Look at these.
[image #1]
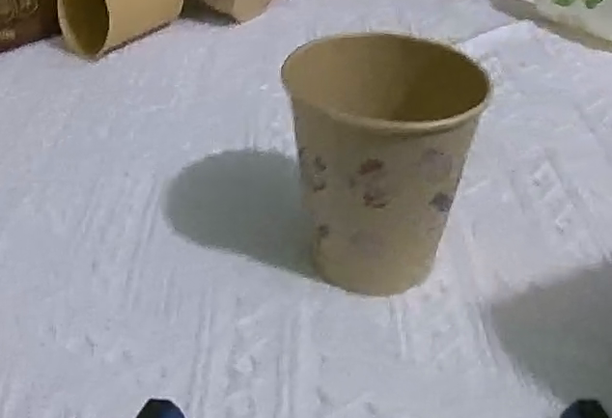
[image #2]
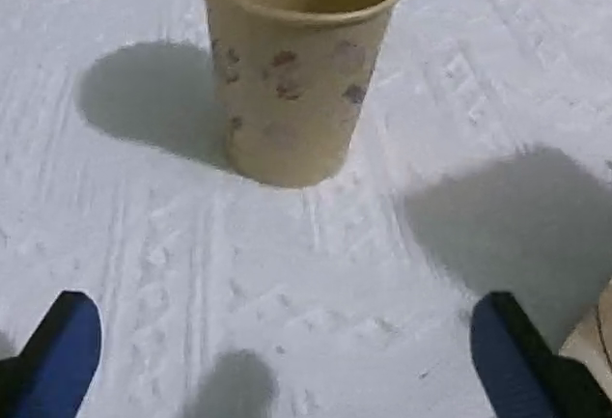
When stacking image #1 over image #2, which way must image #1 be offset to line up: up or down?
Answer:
Up.
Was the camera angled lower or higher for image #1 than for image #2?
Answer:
Higher.
